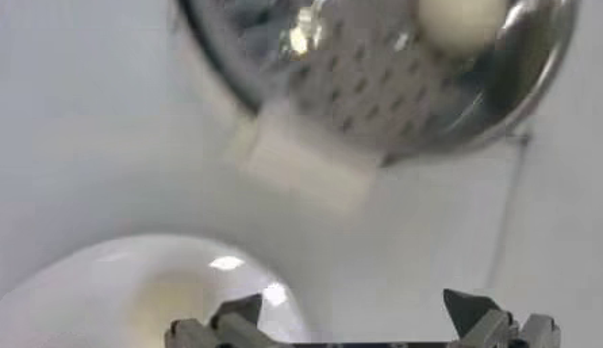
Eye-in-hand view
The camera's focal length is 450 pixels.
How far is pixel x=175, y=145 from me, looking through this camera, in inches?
approximately 17.4 inches
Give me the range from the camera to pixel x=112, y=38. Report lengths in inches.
approximately 16.9 inches
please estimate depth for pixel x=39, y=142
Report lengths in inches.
approximately 16.0 inches
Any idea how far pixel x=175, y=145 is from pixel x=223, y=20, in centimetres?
approximately 17.8 centimetres
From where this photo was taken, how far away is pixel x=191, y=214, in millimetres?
approximately 443 millimetres
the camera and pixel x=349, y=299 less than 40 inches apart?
yes
